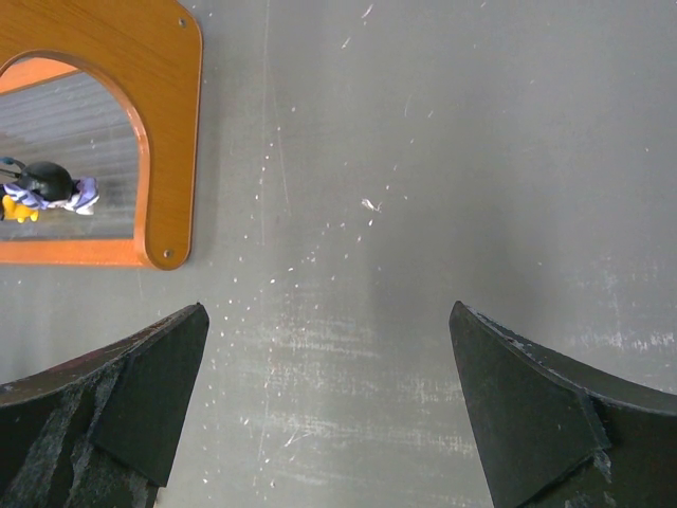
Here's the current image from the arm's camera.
Query: The gripper needs to line up with the toy near column 43, row 185; what side-to-side move does that take in centimetres? Digits only. Use signs: + is right.
Result: -20.3
Query: Along the tool's pointing axis, how far past the tip is the toy near column 43, row 185 in centimetres? Digits only.
Result: 14.4
